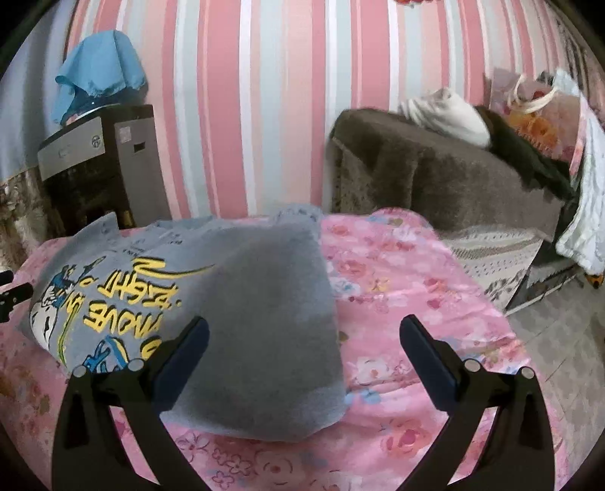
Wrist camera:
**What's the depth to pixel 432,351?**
approximately 7.4 cm

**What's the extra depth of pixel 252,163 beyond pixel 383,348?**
approximately 59.2 cm

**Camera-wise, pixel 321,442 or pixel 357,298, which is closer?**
pixel 321,442

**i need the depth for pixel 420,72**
approximately 61.1 cm

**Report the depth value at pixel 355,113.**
approximately 59.6 cm

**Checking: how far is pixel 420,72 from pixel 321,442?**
approximately 103.3 cm

